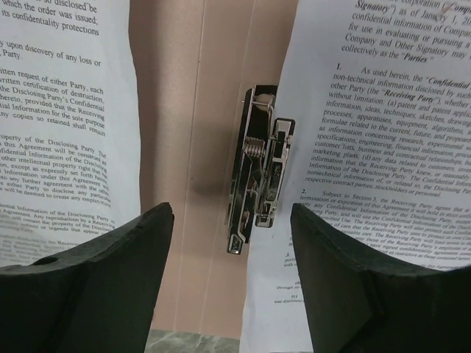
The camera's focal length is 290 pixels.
**Question:** Operator check: the small metal clip located at column 263, row 143 left or right of TCP?
**Answer:** right

**Question:** Measured only along the gripper's pointing direction, how far away from the fingertips is the small metal clip located at column 263, row 143 in cm? Digits only.
**Answer:** 3.0

